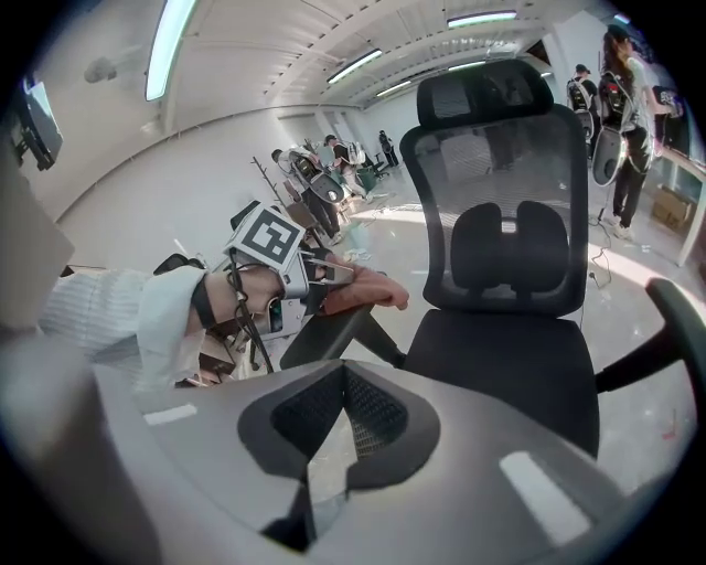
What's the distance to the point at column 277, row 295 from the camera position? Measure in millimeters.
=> 205 mm
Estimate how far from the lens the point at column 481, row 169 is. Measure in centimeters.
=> 31.2 cm
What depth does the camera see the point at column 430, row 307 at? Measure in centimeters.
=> 100.2 cm
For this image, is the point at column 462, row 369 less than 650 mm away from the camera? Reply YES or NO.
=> YES
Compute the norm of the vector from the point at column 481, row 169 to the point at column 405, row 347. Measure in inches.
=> 35.5 in
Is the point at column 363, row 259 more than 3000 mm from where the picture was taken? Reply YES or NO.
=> NO
